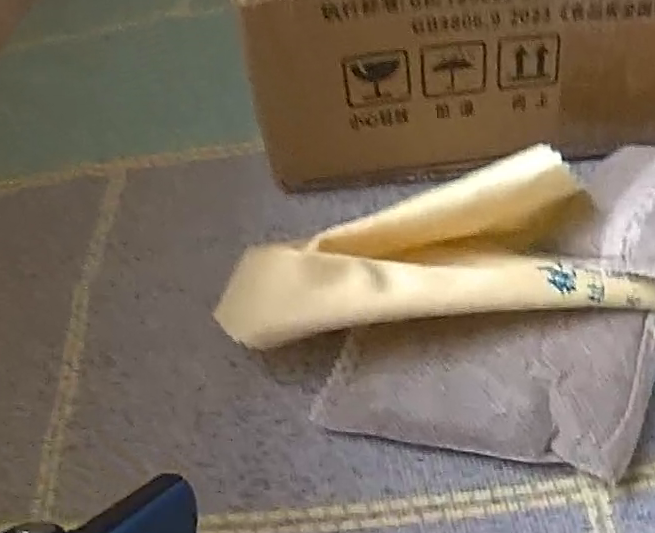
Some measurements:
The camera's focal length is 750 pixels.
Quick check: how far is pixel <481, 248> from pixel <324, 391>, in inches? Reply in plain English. That's roughly 2.2 in.
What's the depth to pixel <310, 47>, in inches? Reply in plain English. The depth is 8.5 in.
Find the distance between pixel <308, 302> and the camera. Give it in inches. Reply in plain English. 7.3 in.
